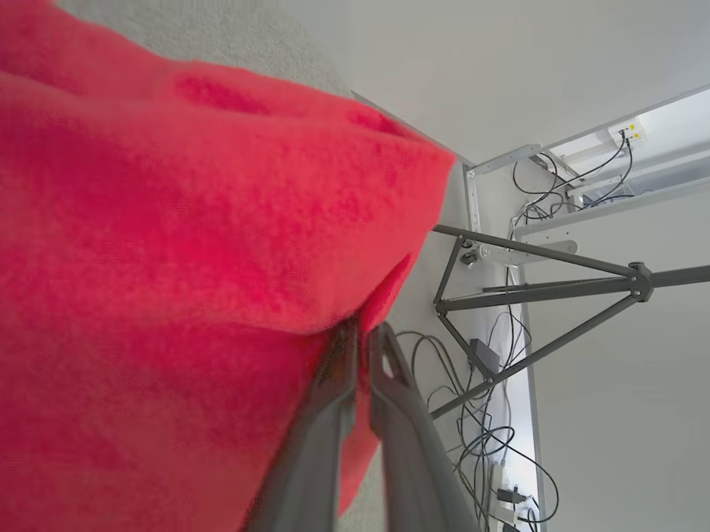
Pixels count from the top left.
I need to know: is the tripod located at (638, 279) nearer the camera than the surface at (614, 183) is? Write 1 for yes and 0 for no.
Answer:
1
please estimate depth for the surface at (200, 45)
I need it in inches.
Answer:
7.5 inches
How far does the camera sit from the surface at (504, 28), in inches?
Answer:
22.6 inches
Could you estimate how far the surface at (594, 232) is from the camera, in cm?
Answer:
96.4 centimeters
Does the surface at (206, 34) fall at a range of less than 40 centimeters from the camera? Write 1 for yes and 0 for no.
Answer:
1
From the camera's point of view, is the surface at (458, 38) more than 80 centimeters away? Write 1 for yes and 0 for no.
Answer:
0
